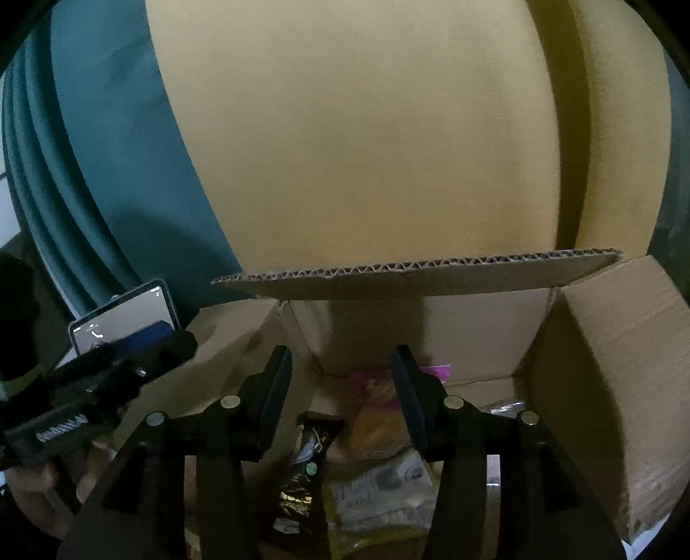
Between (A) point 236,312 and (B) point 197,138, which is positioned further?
(A) point 236,312

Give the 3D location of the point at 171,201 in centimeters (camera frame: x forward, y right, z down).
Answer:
(26.4, -20.6, -9.7)

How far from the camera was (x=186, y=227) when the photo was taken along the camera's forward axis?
28.8cm

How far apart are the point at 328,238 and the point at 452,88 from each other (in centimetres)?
14.0

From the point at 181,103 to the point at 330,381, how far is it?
326mm

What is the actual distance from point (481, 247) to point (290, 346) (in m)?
0.200

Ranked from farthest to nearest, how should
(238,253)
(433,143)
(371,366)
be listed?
(371,366) → (238,253) → (433,143)

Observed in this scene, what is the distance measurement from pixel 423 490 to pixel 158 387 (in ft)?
0.804

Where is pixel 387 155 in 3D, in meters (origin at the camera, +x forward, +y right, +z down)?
(0.150, 0.028, -0.078)

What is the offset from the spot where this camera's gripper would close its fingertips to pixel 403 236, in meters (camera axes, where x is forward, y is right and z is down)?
(0.058, 0.044, -0.069)

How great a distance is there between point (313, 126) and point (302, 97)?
2.1 centimetres

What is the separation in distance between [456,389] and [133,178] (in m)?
0.447

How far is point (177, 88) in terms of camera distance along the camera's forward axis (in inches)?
5.31

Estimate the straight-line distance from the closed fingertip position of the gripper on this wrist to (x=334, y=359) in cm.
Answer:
16.8

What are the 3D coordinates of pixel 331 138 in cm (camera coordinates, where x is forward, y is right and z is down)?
(14.8, -0.6, -8.9)

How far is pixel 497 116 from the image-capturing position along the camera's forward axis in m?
0.118

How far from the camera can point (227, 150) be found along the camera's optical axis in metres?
0.167

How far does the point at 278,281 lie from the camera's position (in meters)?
0.144

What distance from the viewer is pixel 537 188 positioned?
0.142 metres

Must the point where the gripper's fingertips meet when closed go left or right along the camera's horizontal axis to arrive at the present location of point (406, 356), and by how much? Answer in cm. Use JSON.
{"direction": "right", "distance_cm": 2.5}

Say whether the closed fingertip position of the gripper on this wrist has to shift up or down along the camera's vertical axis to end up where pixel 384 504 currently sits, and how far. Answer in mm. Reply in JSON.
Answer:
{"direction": "down", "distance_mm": 142}

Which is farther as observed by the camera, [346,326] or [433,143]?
[346,326]

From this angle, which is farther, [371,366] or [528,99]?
[371,366]

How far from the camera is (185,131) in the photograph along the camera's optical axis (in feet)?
0.531

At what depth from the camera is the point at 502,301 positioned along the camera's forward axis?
7.91 inches

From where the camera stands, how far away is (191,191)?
0.268 meters

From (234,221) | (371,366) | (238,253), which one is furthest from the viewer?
(371,366)
